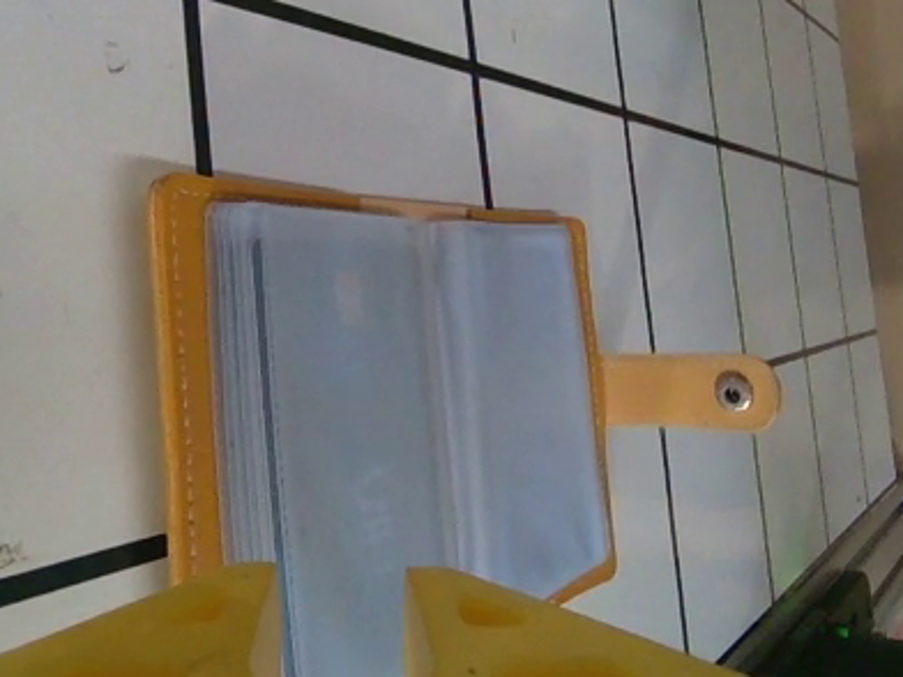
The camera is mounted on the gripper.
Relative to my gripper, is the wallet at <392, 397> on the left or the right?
right
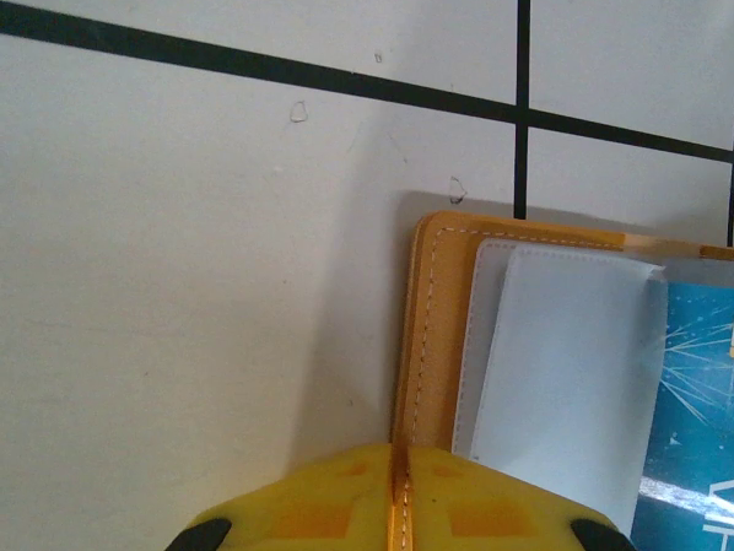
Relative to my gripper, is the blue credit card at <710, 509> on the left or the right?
right
